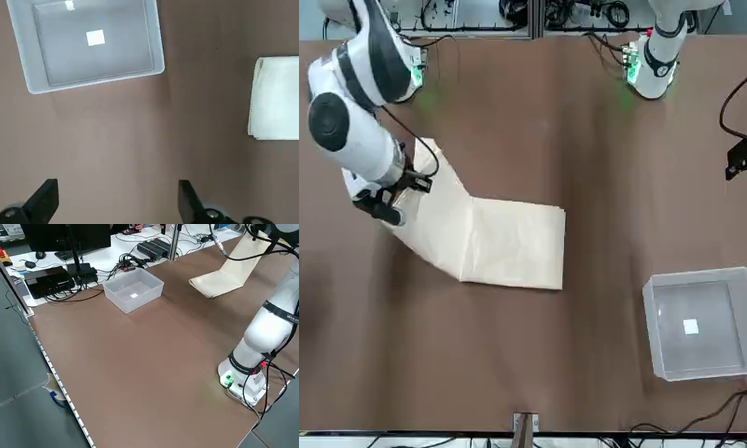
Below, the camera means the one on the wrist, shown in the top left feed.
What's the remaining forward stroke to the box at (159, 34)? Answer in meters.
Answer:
about 0.326 m
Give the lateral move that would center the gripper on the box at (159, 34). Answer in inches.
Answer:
right by 2.6 in
